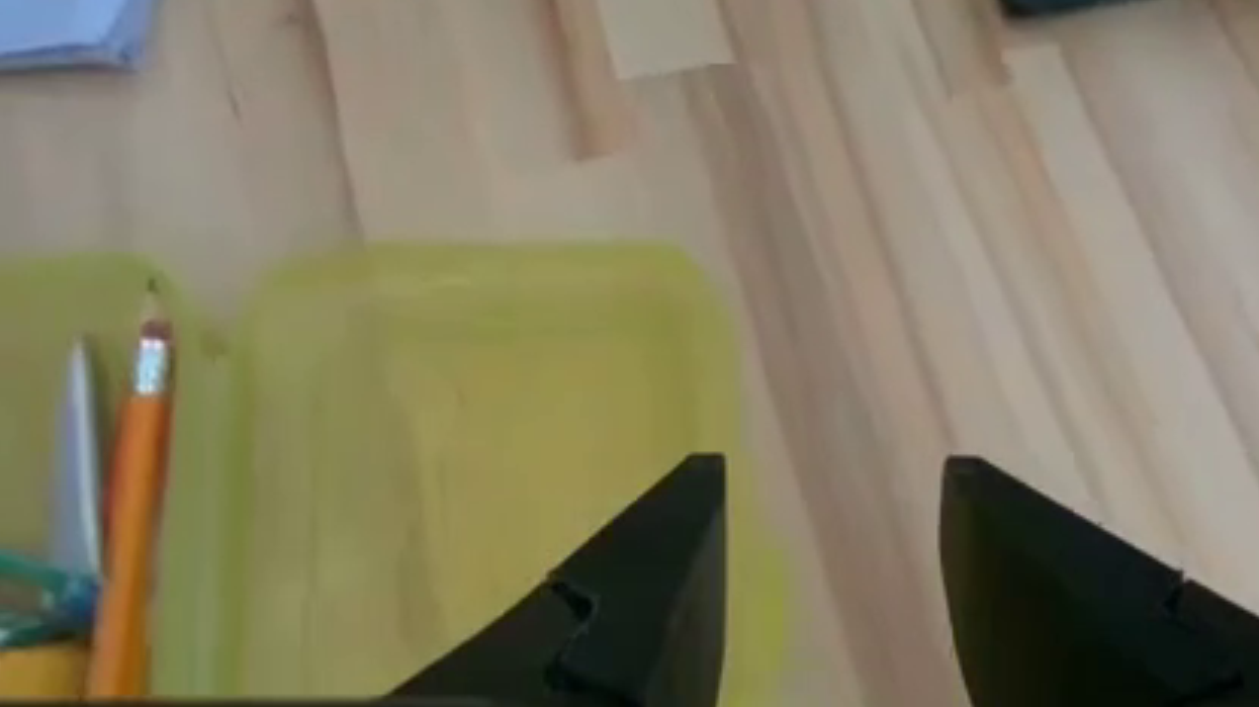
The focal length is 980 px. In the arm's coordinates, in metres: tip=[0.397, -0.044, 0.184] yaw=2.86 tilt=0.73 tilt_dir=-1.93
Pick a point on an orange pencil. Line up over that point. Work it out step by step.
Orange pencil: at (122, 641)
Where the gripper would land: (732, 627)
Offset right in the image ≈ -0.167 m
Offset up in the image ≈ -0.008 m
Image right, in the arm's axes = (cos(yaw), sin(yaw)) = (cos(2.86), sin(2.86)) = (-0.961, 0.278)
Image up, in the arm's axes = (-sin(yaw), cos(yaw)) = (-0.278, -0.961)
Move = offset right * image right + offset up * image up = -0.167 * (-0.961, 0.278) + (-0.008) * (-0.278, -0.961) = (0.163, -0.039) m
Target = tip + move = (0.397, -0.044) + (0.163, -0.039) = (0.560, -0.083) m
Length of the move = sqrt(0.163^2 + (-0.039)^2) = 0.168 m
Already lined up (within 0.02 m)? 0.168 >= 0.02, so no
